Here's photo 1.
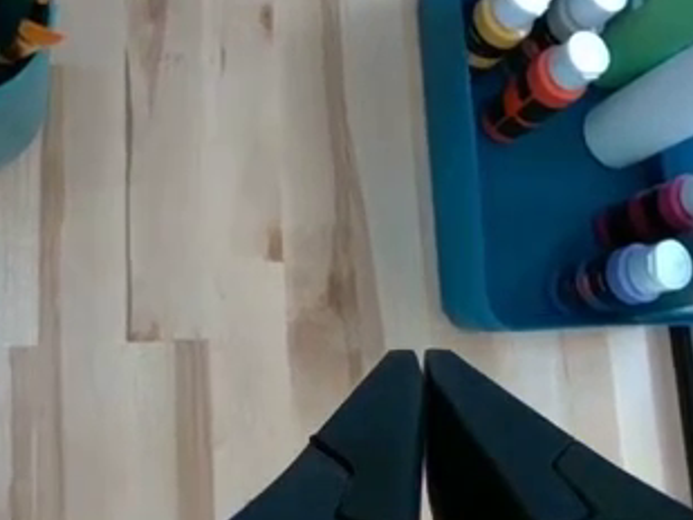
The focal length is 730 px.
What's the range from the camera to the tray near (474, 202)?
398 mm.
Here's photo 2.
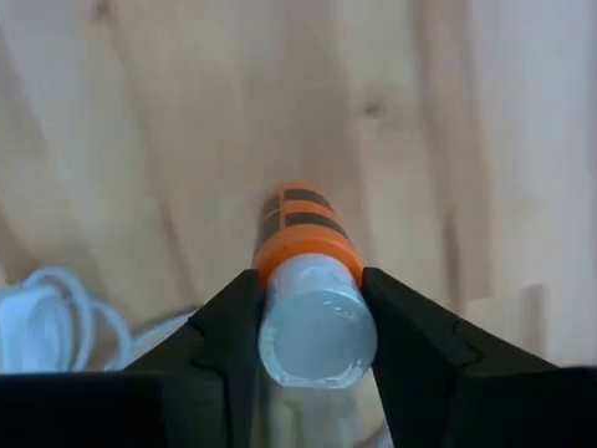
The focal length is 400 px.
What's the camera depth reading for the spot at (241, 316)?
77 mm.
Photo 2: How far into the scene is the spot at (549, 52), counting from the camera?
183 mm.
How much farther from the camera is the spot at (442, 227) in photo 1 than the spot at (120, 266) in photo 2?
255 mm.
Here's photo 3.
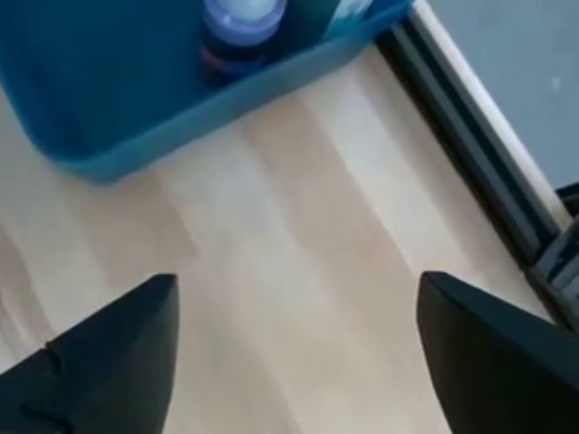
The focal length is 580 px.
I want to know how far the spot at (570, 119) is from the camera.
1332 mm.
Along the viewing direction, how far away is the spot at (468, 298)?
93 mm.
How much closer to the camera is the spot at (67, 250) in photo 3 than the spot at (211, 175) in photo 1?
156 mm.
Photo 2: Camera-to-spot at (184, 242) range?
191 mm.
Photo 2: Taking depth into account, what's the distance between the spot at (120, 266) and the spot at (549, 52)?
220 mm.
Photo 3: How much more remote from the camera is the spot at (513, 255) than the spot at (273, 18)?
82 mm.
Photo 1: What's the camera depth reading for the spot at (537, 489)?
64 mm.
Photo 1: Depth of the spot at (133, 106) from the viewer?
417 mm.
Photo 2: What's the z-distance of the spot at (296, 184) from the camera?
188 mm.
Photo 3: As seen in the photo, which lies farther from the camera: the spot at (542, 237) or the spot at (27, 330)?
The spot at (542, 237).
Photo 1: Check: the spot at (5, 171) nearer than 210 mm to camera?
No.
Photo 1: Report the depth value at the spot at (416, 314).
445 mm.
